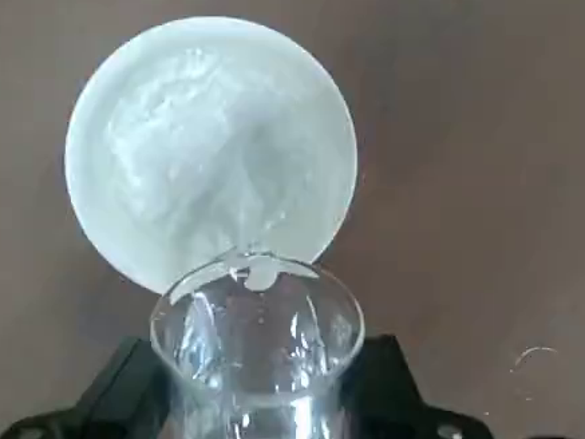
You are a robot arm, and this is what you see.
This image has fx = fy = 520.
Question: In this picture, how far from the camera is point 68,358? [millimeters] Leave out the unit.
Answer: 268

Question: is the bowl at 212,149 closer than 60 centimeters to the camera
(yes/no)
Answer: Yes.

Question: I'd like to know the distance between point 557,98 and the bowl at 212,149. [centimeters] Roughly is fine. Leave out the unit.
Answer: 19

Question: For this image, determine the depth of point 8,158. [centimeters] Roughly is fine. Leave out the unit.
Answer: 24

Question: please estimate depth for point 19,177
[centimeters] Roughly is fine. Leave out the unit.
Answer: 24

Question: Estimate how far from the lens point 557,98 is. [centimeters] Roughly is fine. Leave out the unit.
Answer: 28

